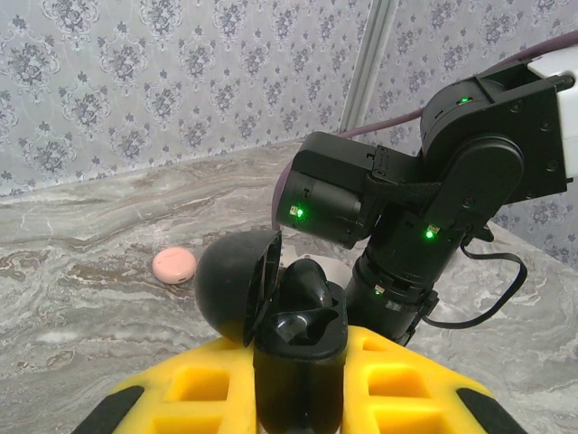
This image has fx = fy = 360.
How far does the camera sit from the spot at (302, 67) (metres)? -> The depth is 0.727 m.
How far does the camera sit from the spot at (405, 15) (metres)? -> The depth is 0.743 m.
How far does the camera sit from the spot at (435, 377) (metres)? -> The depth is 0.063 m.
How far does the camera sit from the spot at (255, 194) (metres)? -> The depth is 0.584 m.
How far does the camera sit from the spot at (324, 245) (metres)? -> The depth is 0.512 m.
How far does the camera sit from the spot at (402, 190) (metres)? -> The depth is 0.196 m.
